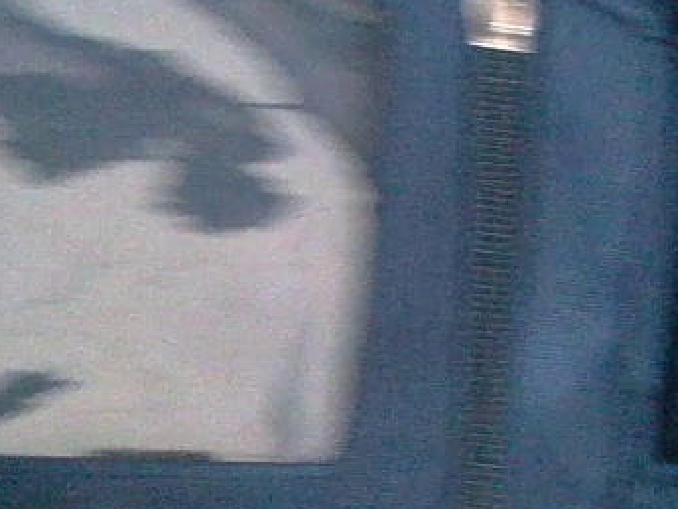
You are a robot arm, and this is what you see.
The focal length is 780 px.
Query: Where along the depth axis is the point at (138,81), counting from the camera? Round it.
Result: Around 0.11 m
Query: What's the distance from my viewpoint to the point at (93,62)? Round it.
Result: Around 0.11 m
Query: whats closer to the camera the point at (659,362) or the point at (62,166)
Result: The point at (62,166)
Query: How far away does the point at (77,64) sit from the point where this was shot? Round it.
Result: Around 0.11 m
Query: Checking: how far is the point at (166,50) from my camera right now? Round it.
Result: Around 0.12 m
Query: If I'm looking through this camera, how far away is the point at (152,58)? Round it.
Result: Around 0.12 m
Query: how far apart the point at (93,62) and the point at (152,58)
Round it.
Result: Around 0.01 m
